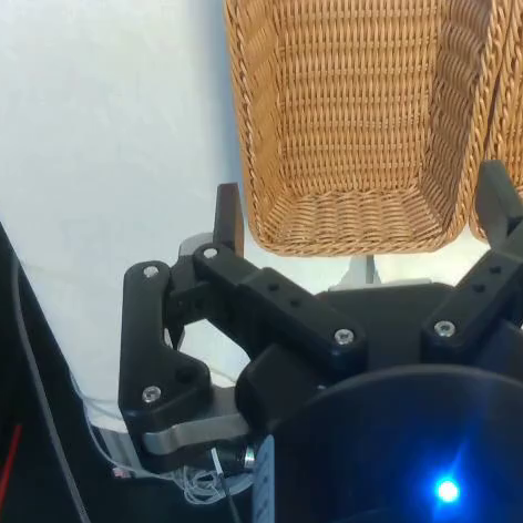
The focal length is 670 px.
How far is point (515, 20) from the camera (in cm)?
47.7
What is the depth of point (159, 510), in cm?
113.7
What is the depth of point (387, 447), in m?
0.108
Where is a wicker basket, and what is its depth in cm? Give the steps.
Position in the image: (365, 96)
Edges: (239, 127), (486, 127)
Span in pixels = 486 - 239 = 247 px
True span ~ 19.7 cm
Depth = focal length * true span / span in pixels = 670 * 19.7 / 247 = 53.4 cm
